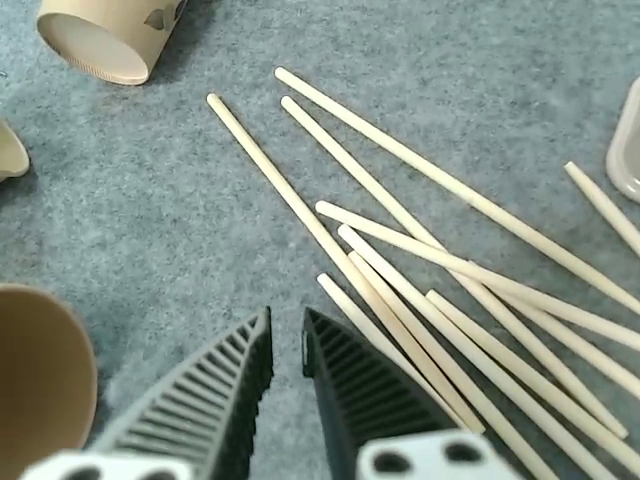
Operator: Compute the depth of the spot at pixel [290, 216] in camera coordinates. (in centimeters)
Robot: 19.7
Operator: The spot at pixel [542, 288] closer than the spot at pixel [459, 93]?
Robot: yes
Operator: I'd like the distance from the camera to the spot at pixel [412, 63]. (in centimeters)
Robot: 21.9
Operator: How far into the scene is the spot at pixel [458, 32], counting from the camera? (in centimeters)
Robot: 22.3
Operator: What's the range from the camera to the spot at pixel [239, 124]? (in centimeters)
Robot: 21.5
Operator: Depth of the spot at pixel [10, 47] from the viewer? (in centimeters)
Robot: 25.3
